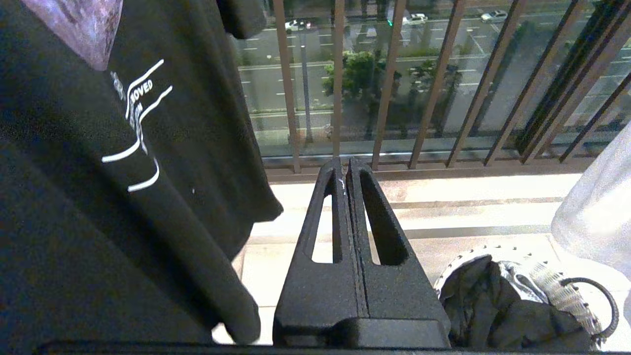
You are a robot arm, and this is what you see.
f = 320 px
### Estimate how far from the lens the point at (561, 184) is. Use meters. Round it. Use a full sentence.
Relative to the camera, the point at (561, 184) sits at a depth of 1.14 meters.

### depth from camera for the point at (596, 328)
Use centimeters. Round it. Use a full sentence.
In camera coordinates, the point at (596, 328) has a depth of 76 centimeters.

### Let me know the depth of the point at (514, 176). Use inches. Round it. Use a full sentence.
Along the camera's viewing axis, the point at (514, 176) is 45 inches out.

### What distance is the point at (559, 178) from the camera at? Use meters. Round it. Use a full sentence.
From where the picture was taken, the point at (559, 178) is about 1.15 meters away.

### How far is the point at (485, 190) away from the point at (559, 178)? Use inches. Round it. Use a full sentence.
The 3D distance between the point at (485, 190) and the point at (559, 178) comes to 11 inches.

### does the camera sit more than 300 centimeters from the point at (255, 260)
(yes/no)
no

